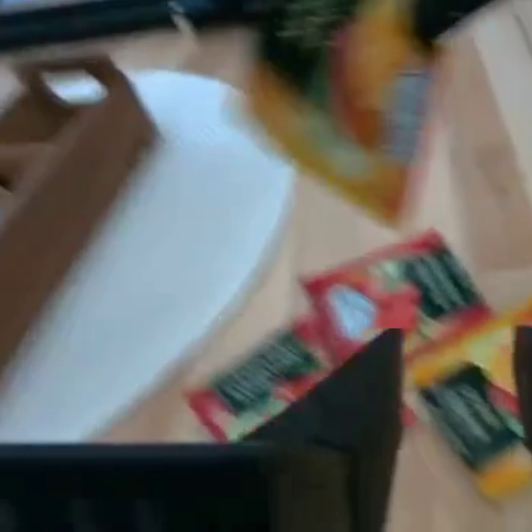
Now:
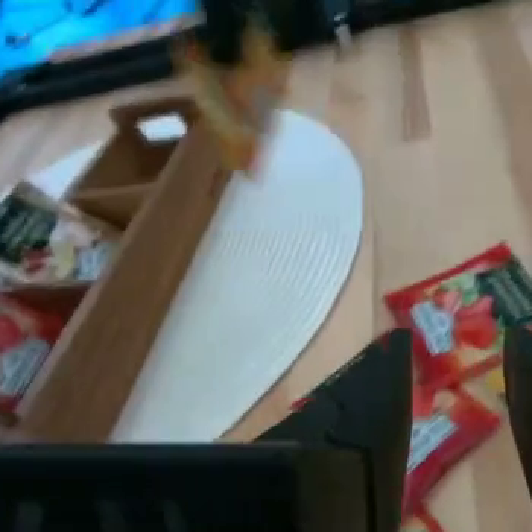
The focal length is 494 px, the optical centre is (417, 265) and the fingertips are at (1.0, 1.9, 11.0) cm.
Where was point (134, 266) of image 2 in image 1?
[21, 235]
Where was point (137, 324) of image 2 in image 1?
[19, 301]
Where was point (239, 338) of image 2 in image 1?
[137, 320]
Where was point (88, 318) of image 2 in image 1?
out of view
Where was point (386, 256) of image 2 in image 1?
[308, 238]
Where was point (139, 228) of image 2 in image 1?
[32, 194]
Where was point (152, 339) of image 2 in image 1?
[32, 319]
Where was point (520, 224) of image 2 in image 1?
[454, 212]
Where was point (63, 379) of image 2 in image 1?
out of view
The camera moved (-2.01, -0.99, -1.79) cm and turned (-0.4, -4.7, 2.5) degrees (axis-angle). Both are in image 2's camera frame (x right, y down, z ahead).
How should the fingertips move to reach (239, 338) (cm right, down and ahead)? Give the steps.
In image 1: (137, 320)
Lens distortion: small
Corrected for the turn = (137, 320) rotated by (0.4, 4.7, -2.5) degrees = (191, 325)
Parallax in x = 191 - 239 = -48 px
Pixels from centre = 191 - 417 = -226 px
Depth = (focal length * move right - pixels from centre * move ahead) / parallax = (494 * (-2.01) - (-226) * (-1.79)) / (-48) = (-992.94 - 404.54) / (-48) = -1397.48 / (-48) = 29.1 cm
Right of the camera = (x - centre x) * depth / focal length = (239 - 417) * 29.1 / 494 = -10.5 cm
Down from the camera = (y - centre y) * depth / focal length = (338 - 265) * 29.1 / 494 = 4.3 cm
From the fingertips = (right, down, depth) - fingertips = (-10.5, 4.3, 29.1) - (1.0, 1.9, 11.0) = (-11.5, 2.4, 18.1) cm
Between the fingers? no
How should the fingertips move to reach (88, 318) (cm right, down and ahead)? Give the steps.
In image 1: out of view, so can't triangulate
Depth by eye ~ 25.3 cm
Right of the camera ~ -17.0 cm
Down from the camera ~ 2.7 cm
From the fingertips = (right, down, depth) - fingertips = (-17.0, 2.7, 25.3) - (1.0, 1.9, 11.0) = (-18.0, 0.8, 14.3) cm
Between the fingers? no
